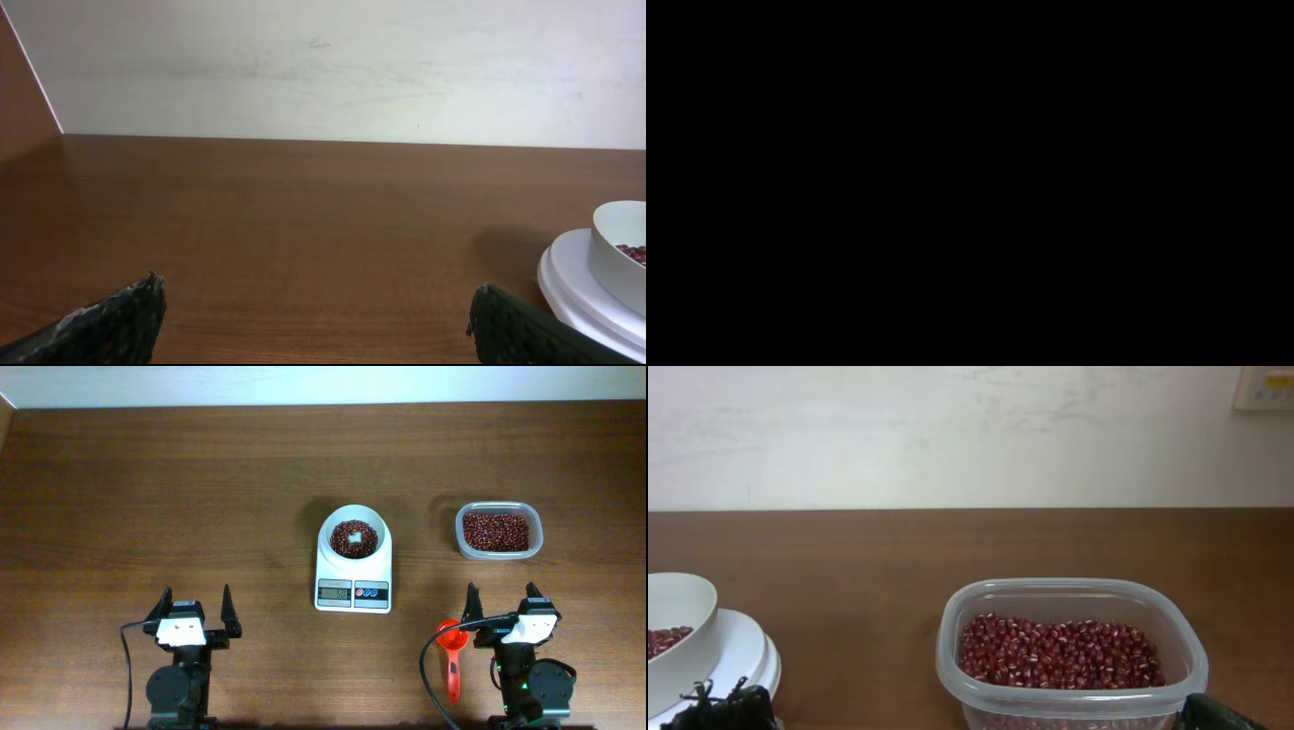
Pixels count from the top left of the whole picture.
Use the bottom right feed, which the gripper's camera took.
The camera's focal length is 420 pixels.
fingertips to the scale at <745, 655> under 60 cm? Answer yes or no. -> Yes.
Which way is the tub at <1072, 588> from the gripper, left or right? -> Right.
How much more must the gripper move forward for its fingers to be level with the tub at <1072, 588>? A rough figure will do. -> Roughly 8 in.
